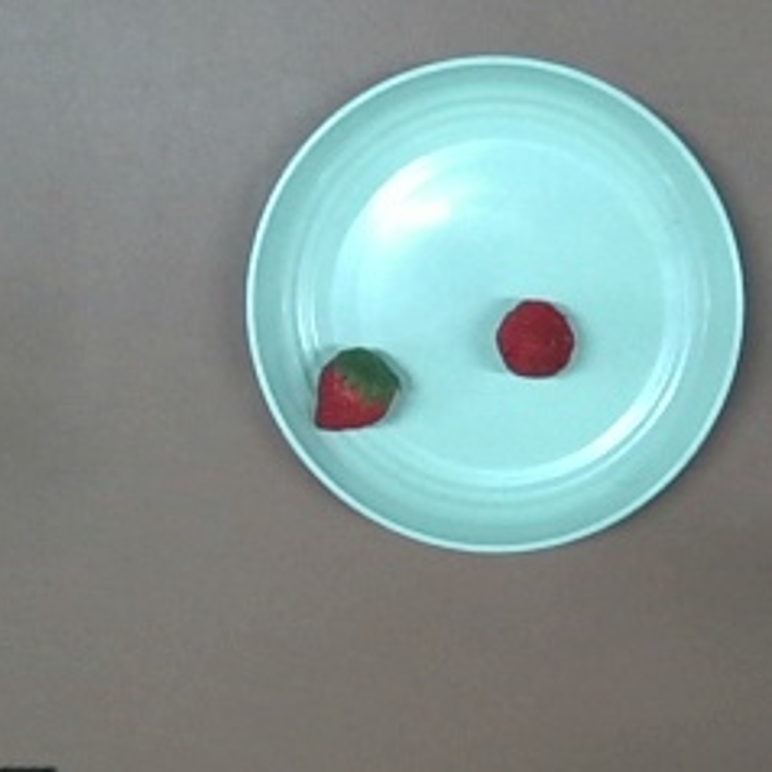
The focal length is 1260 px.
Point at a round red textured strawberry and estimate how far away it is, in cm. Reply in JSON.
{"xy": [536, 338], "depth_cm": 50.4}
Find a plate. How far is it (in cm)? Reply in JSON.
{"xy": [484, 183], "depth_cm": 51.4}
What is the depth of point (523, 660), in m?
0.546
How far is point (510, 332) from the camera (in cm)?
50.7
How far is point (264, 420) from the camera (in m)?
0.539
